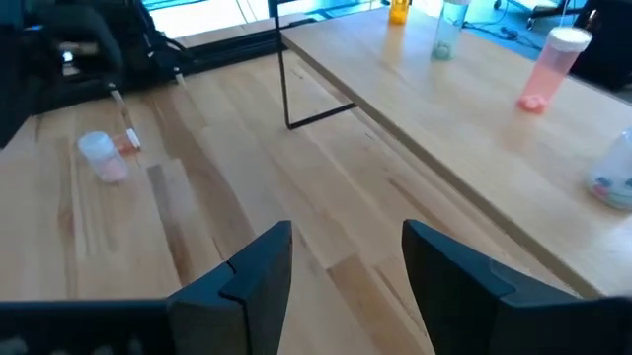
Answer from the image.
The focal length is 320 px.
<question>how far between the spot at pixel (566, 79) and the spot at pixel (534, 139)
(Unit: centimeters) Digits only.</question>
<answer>11.4</answer>
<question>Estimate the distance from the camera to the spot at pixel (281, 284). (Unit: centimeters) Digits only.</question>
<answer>8.7</answer>
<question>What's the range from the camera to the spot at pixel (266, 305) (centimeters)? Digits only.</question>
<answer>7.2</answer>
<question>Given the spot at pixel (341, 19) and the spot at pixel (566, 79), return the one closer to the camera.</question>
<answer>spot at pixel (566, 79)</answer>
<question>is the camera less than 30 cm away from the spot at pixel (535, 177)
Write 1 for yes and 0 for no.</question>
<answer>1</answer>
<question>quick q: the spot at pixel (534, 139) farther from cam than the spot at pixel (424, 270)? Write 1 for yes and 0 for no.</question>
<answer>1</answer>
